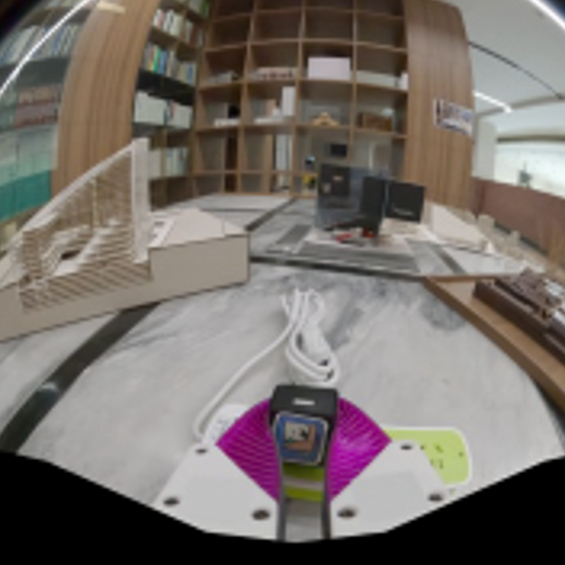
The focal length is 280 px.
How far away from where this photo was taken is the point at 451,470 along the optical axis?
5.33 inches

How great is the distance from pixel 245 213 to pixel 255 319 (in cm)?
80.8

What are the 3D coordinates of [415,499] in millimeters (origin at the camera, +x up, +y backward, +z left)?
(-65, -57, -39)

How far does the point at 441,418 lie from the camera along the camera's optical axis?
21.6 cm

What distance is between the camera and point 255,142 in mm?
3126

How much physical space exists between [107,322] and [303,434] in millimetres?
350

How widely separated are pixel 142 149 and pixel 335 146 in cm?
637.4

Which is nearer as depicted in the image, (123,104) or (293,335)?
(293,335)

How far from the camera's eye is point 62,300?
1.035ft

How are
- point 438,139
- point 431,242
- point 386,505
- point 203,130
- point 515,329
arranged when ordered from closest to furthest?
point 386,505, point 515,329, point 431,242, point 438,139, point 203,130

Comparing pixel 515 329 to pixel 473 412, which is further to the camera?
pixel 515 329

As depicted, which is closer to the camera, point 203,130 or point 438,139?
point 438,139

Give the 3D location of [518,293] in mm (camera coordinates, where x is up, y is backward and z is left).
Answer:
(-19, -397, -455)

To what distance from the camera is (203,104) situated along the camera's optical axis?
2605 millimetres

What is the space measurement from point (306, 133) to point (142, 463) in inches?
121.57

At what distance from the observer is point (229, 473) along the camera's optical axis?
0.079 metres

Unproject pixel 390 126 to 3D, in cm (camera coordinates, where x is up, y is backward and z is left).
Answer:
(172.3, -257.7, -115.7)

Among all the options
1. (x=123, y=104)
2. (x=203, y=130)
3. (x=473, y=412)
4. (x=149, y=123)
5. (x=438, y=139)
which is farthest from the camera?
(x=203, y=130)

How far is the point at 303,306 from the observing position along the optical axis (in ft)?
1.141

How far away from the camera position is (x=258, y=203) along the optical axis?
4.550 ft

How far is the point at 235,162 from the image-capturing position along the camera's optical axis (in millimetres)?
3506

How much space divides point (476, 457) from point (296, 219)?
3.103ft

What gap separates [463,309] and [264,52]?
10.903ft
